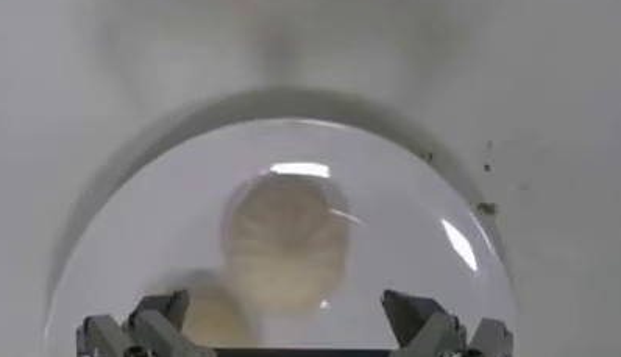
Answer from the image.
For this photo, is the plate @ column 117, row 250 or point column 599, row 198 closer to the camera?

the plate @ column 117, row 250

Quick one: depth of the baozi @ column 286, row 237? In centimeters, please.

34.2 centimeters

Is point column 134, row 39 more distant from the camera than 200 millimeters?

yes

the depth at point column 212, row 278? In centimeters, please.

33.6 centimeters

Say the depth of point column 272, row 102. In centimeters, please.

35.0 centimeters

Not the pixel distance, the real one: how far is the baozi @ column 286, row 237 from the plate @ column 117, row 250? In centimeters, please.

11.0 centimeters

